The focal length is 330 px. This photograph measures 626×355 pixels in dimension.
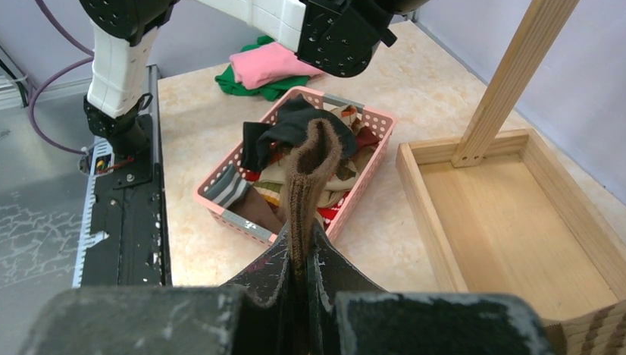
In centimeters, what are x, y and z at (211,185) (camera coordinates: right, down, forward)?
(-15.3, 1.2, 49.5)

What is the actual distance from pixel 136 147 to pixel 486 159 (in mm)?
649

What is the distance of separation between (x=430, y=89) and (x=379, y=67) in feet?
0.46

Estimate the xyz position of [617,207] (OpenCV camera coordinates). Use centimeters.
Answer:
(48.8, 4.8, 51.9)

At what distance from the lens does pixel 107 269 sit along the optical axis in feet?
1.60

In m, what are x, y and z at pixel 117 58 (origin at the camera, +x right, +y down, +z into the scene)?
(-0.254, -0.155, 0.423)

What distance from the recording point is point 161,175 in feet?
2.02

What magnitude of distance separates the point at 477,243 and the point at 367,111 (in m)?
0.27

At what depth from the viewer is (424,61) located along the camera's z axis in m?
0.80

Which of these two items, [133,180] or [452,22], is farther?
[452,22]

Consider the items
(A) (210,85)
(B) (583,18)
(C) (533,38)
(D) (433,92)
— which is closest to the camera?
(C) (533,38)

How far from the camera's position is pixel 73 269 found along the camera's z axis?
0.49 m

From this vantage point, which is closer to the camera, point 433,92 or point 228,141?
point 228,141

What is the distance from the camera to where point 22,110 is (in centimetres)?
75.4

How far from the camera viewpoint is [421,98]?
27.93 inches

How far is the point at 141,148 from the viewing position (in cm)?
63.4

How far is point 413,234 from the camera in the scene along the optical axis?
50.6 centimetres

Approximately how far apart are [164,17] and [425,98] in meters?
0.53

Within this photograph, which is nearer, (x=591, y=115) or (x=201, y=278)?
(x=201, y=278)

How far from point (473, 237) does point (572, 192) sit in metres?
0.16

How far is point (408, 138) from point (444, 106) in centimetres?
12.7

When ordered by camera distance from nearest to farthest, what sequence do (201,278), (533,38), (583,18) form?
(533,38) → (201,278) → (583,18)

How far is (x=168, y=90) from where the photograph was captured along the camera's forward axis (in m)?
0.78
